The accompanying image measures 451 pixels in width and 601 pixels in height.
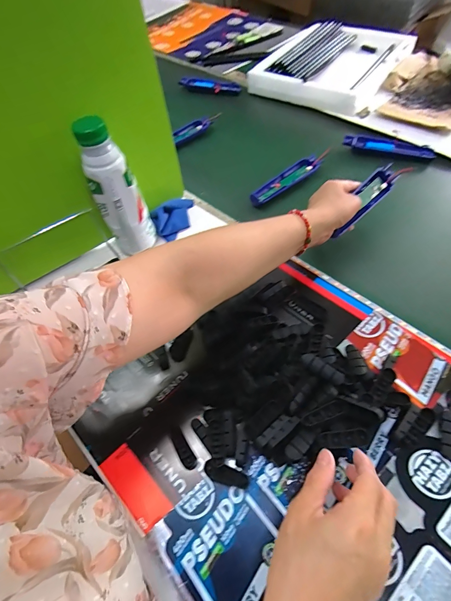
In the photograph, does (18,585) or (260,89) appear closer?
(18,585)

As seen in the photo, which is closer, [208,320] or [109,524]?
[109,524]

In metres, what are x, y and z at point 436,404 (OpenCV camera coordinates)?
(0.236, 0.117, 0.355)

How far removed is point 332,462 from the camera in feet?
0.921

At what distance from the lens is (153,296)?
27.1cm

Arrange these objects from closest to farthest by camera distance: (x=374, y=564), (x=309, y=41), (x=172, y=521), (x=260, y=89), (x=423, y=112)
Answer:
(x=374, y=564), (x=172, y=521), (x=423, y=112), (x=260, y=89), (x=309, y=41)

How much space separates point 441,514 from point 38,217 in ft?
1.979

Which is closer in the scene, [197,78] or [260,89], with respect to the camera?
[260,89]

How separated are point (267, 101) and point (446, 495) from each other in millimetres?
863

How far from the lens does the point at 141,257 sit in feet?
0.950

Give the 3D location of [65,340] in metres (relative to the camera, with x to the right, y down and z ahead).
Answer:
(-0.114, 0.028, 0.226)

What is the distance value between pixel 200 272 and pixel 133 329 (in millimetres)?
86

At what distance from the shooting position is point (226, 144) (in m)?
0.762

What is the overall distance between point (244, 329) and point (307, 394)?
0.355 feet

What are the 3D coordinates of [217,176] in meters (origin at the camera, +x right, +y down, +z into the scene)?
(-0.019, -0.290, 0.741)

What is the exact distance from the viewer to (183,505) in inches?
12.45

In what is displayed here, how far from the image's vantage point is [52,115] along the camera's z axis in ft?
1.484

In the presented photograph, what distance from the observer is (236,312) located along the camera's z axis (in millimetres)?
422

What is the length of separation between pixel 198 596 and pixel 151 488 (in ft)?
0.320

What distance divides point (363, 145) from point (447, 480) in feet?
1.988

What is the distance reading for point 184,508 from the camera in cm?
31.5

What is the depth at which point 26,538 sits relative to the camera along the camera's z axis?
0.181m

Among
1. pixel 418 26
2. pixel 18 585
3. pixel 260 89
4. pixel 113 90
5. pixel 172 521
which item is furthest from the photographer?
pixel 418 26
